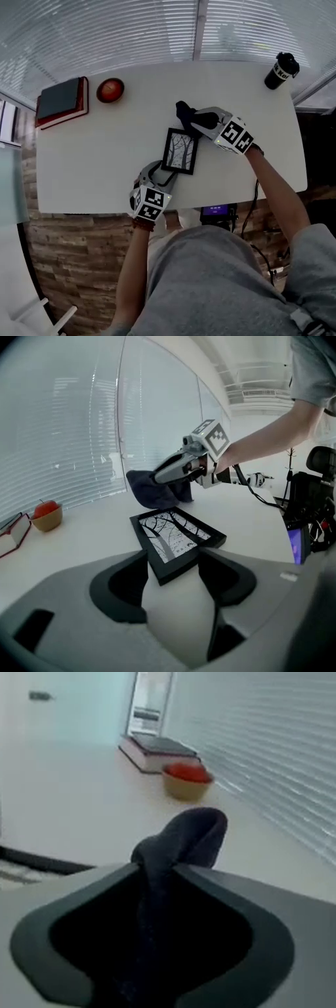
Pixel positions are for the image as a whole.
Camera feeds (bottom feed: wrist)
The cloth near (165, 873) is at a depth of 11.5 centimetres.
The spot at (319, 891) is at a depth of 25.3 centimetres.
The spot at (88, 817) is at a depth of 29.2 centimetres.
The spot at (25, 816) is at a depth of 25.5 centimetres.
